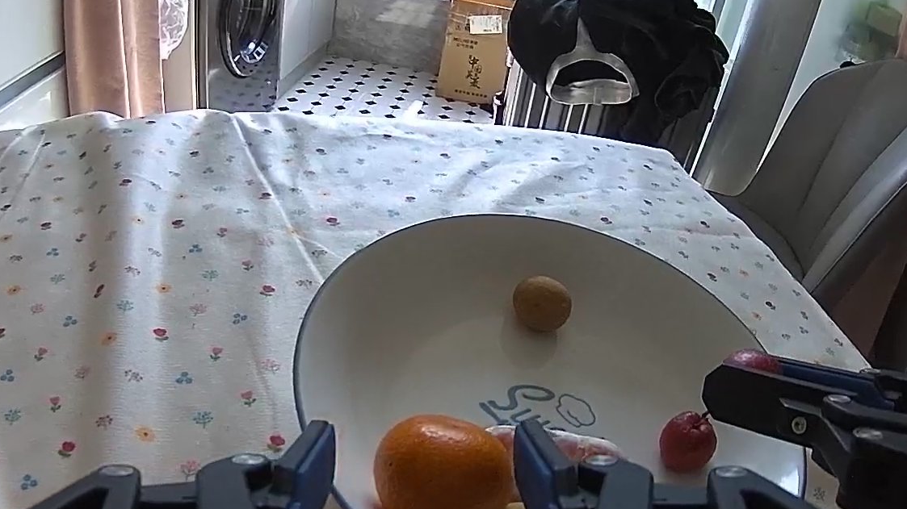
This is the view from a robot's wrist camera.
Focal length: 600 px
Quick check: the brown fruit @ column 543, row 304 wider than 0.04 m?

no

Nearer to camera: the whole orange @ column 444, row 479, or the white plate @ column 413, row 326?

Should be the whole orange.

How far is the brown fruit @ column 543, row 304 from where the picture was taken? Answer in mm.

Maybe 279 mm.

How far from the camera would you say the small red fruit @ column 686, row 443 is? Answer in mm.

The camera is 223 mm from the small red fruit @ column 686, row 443.

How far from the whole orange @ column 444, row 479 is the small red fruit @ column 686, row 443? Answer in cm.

Roughly 11.6 cm in a straight line.

